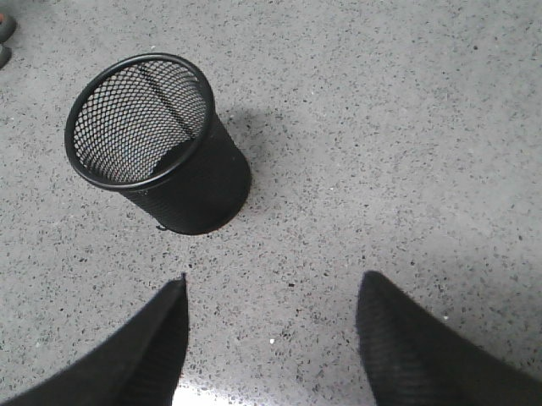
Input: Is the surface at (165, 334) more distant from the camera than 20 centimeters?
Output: no
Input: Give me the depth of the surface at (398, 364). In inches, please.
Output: 3.4 inches
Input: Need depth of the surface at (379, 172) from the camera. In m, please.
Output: 0.294 meters
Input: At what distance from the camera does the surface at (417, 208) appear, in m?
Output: 0.279 meters
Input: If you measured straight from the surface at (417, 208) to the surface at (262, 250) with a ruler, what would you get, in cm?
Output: 10.8 centimeters
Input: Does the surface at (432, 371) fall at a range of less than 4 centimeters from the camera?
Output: no
